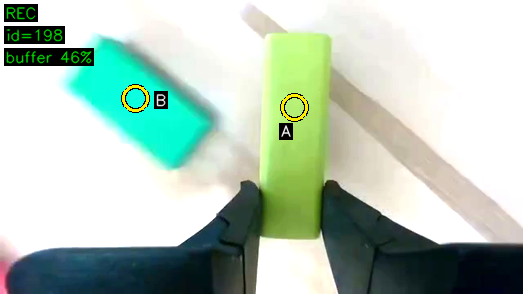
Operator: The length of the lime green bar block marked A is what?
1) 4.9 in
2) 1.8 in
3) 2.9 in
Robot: 3) 2.9 in
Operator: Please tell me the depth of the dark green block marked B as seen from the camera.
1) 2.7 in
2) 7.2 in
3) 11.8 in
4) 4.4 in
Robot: 4) 4.4 in
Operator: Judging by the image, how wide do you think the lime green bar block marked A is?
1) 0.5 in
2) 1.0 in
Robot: 2) 1.0 in
